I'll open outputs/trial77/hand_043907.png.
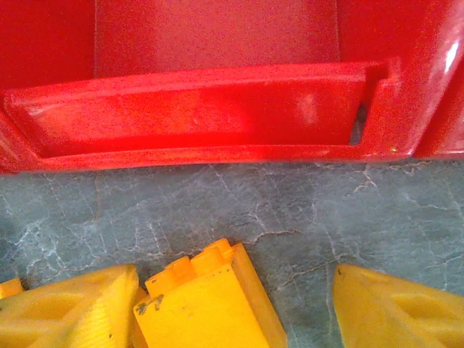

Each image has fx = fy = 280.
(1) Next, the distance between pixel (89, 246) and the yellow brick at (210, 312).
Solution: 2.6 in
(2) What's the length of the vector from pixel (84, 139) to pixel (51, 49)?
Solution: 1.6 in
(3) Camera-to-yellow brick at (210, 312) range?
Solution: 3.0 in
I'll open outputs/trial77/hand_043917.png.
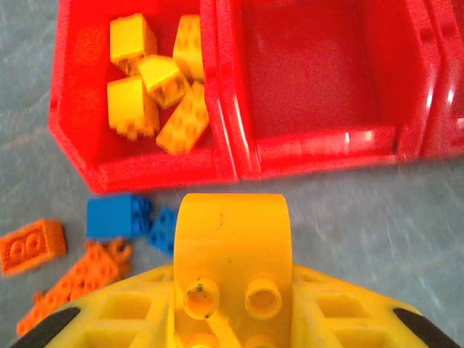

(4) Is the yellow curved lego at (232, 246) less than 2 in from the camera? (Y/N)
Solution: N
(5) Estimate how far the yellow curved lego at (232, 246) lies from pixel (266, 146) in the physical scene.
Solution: 4.8 in
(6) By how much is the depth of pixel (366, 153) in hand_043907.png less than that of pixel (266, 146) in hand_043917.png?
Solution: 4.6 in
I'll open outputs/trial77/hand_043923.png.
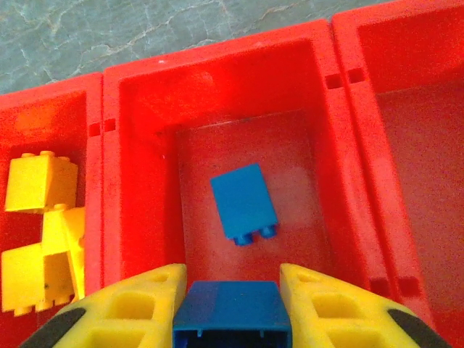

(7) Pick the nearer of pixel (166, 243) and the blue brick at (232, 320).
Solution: the blue brick at (232, 320)
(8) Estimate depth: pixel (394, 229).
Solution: 4.3 in
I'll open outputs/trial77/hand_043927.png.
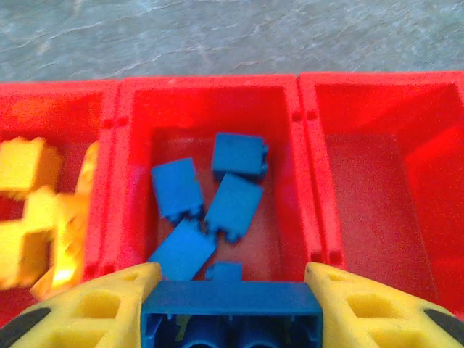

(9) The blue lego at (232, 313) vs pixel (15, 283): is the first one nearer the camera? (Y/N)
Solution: Y
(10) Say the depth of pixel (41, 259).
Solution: 8.4 in
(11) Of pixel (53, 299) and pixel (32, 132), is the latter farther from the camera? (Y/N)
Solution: Y
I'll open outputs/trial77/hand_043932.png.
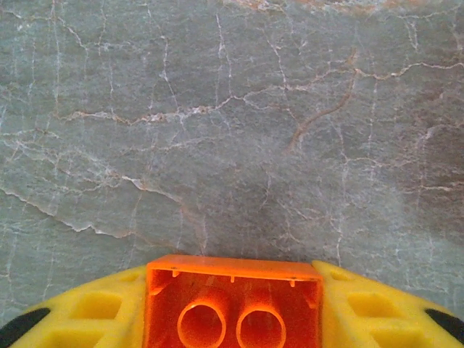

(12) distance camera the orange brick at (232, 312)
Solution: 3.5 in
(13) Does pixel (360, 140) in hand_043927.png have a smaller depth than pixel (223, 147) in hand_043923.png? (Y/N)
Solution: N
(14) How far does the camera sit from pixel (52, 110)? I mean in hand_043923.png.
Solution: 6.7 in
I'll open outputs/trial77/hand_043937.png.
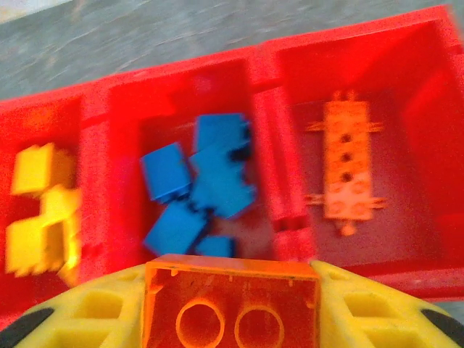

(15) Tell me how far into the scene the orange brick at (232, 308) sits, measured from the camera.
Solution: 3.2 in
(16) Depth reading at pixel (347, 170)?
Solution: 8.5 in
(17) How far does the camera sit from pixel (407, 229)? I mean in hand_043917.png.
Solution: 8.1 in
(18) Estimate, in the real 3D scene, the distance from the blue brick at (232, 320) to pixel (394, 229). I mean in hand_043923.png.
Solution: 2.9 in
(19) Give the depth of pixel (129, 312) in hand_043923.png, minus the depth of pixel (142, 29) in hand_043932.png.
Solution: -1.6 in
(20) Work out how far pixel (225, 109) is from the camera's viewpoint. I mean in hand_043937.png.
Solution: 9.4 in
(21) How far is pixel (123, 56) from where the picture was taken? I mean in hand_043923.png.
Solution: 9.9 in
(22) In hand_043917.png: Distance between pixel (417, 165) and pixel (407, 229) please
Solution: 1.9 in
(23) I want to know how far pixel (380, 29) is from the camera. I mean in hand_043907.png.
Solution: 2.7 in
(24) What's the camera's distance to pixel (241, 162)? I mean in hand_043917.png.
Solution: 7.7 in
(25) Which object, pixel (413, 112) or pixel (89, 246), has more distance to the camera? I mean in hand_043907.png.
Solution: pixel (89, 246)
